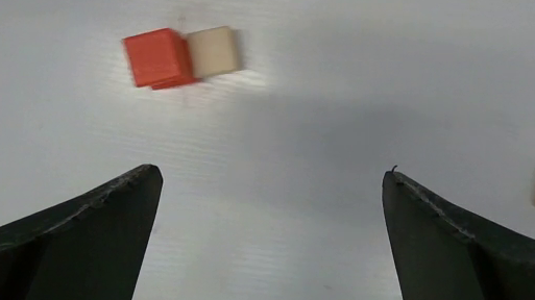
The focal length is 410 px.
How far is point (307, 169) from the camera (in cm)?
30.8
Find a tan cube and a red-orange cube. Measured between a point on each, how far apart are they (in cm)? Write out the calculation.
Tan cube: pixel (213, 51), depth ≈ 26.6 cm
Red-orange cube: pixel (159, 57), depth ≈ 23.7 cm
Gap in the image plane ≈ 2.8 cm
Depth gap = 26.6 − 23.7 = 2.9 cm
Distance = √(gap in the image plane² + depth gap²) = √(2.8² + 2.9²) = 4.0 cm
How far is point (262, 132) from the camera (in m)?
0.305
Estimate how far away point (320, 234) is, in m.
0.315
